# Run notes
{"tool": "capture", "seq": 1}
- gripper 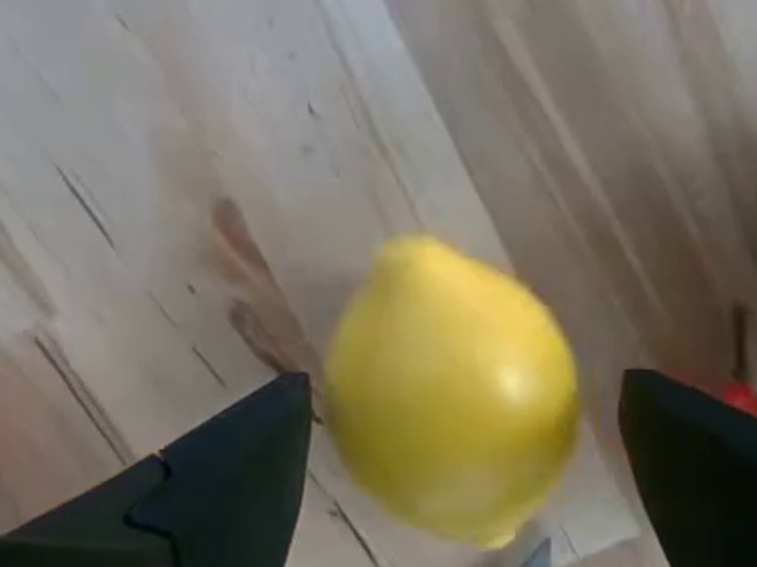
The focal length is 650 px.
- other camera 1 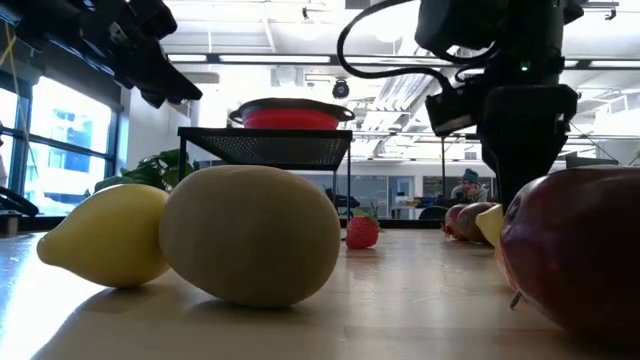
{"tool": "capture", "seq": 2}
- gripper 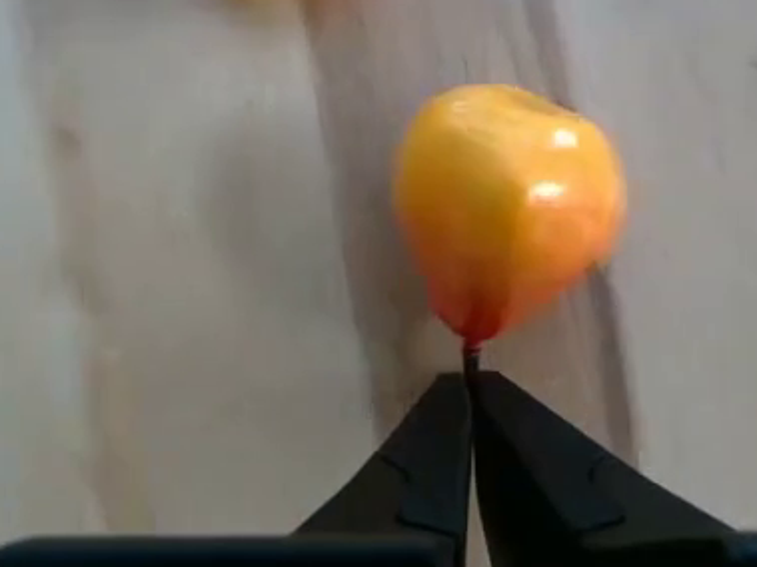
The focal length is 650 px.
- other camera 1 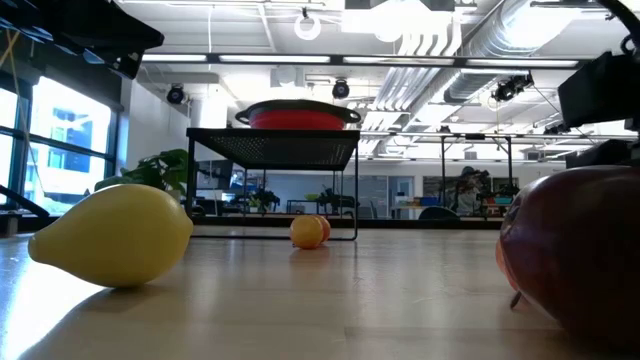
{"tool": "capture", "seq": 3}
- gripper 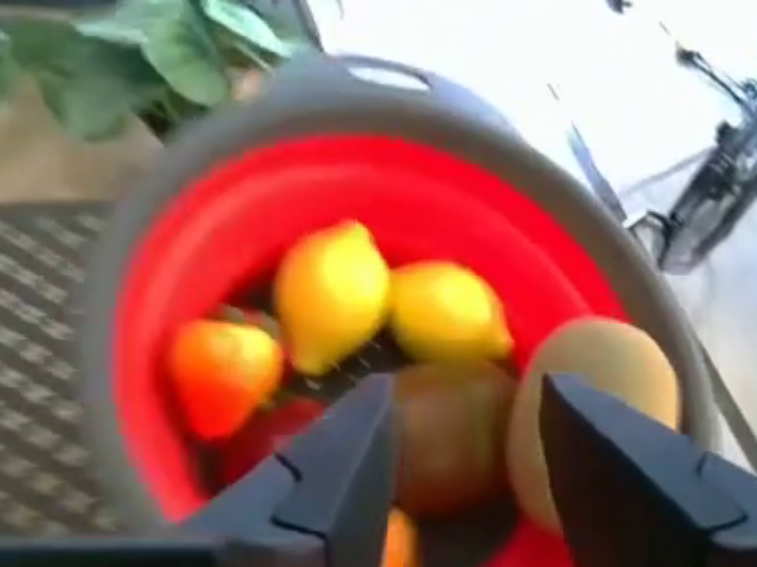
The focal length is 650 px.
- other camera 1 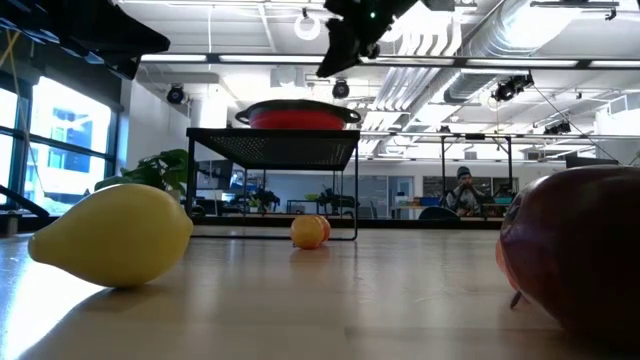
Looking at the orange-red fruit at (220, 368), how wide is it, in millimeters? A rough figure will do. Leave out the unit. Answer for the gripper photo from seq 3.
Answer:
34
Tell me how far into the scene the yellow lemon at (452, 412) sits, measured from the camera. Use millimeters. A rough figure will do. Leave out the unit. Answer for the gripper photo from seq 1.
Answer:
99
